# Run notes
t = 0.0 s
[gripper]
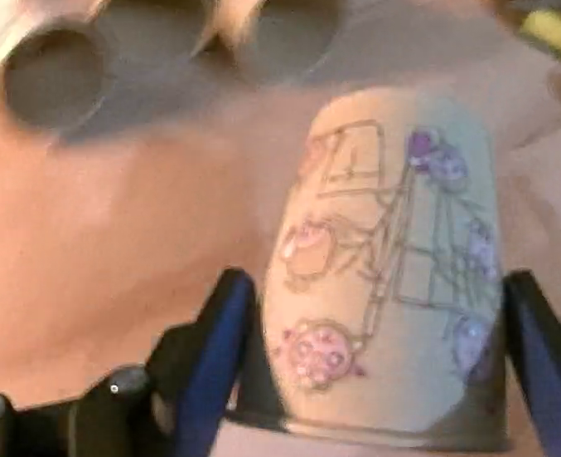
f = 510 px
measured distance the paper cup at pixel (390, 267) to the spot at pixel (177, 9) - 26.6 centimeters
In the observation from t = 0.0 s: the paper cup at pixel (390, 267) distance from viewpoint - 9.6 centimeters
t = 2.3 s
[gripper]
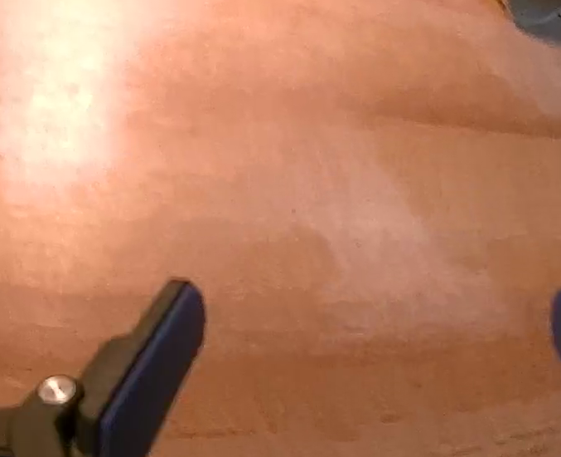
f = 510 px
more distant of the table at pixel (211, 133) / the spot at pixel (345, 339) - the table at pixel (211, 133)
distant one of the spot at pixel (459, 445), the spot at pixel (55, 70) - the spot at pixel (55, 70)
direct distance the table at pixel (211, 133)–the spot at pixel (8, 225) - 9.4 centimeters
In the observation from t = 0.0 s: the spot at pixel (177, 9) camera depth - 30.1 centimeters
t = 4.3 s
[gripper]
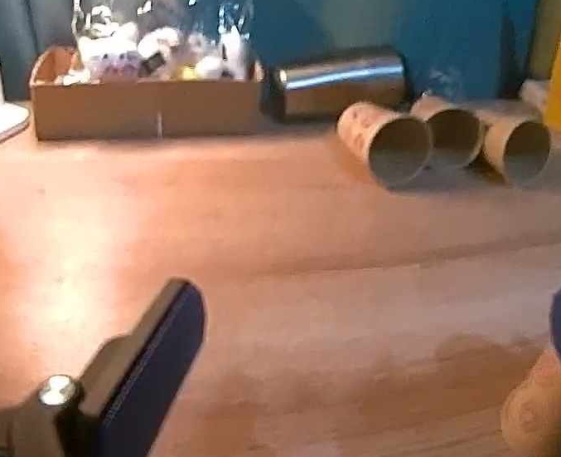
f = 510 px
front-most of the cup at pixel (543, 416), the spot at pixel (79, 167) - the cup at pixel (543, 416)
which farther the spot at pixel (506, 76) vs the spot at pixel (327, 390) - the spot at pixel (506, 76)
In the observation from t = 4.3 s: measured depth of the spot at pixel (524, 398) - 24.3 centimeters
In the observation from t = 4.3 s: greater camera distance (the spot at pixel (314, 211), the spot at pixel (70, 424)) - the spot at pixel (314, 211)
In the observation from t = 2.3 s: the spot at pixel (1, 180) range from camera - 18.1 centimeters
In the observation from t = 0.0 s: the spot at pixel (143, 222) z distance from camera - 25.3 centimeters
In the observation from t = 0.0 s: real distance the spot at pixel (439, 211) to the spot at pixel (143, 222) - 18.2 centimeters
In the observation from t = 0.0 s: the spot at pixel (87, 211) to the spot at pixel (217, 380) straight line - 18.7 centimeters
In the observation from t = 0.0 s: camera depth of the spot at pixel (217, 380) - 9.2 centimeters
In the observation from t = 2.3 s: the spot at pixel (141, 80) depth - 22.2 centimeters
